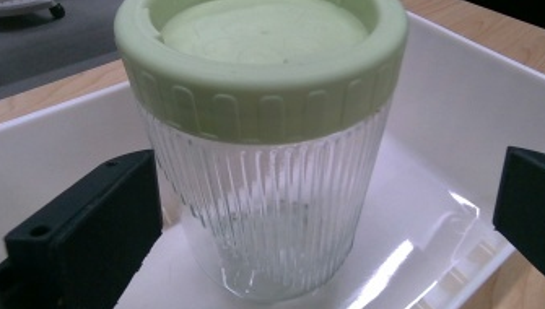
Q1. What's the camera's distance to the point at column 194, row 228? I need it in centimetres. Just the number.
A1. 12.4

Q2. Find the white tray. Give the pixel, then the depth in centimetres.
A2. column 466, row 100, 19.3 centimeters

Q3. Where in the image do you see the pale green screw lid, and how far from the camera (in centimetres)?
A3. column 262, row 34, 10.3 centimeters

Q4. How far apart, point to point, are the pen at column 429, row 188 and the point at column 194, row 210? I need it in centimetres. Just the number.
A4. Not visible.

